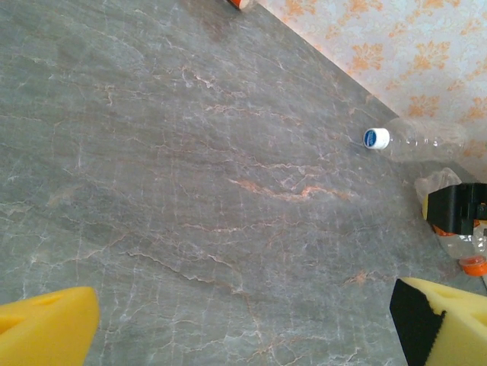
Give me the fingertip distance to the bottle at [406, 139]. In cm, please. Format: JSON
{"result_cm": 42.0}
